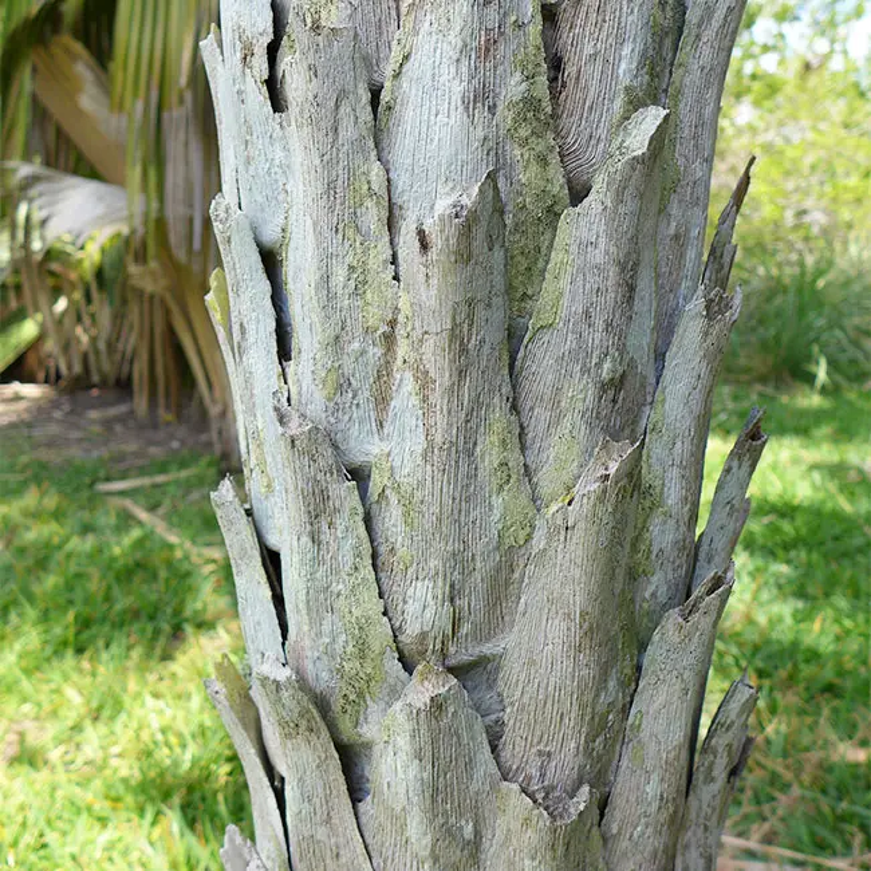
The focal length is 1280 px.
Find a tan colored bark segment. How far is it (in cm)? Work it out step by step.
Position in the image: (453, 441)
Edge pixels: (441, 662), (465, 192)
Size in pixels = √((465 − 441)² + (662 − 192)²) = 471 px
Real size ≈ 32.9 cm
Depth = focal length × real size / size in pixels = 1280 × 32.9 / 471 = 89.4 cm
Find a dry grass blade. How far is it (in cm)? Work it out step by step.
Position in the image: (165, 529)
Edge pixels: (109, 496), (223, 559)
Size in pixels = √((223 − 109)² + (559 − 496)²) = 130 px
Real size ≈ 23.3 cm
Depth = focal length × real size / size in pixels = 1280 × 23.3 / 130 = 229.4 cm
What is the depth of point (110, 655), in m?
1.73
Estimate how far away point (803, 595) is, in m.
1.97
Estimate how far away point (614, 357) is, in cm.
89.8
